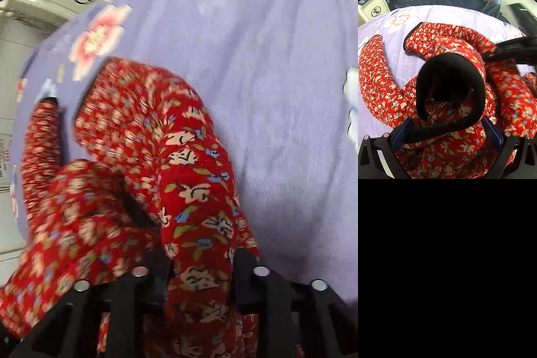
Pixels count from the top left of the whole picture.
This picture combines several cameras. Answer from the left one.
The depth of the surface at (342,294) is 11.4 cm.
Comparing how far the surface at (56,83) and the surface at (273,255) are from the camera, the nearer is the surface at (273,255).
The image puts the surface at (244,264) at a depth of 8.8 cm.
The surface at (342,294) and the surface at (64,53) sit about 67.3 cm from each other.
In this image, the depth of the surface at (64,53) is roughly 35.8 cm.
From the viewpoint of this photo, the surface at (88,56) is 29.3 cm away.
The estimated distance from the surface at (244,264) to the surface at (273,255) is 8.9 cm.
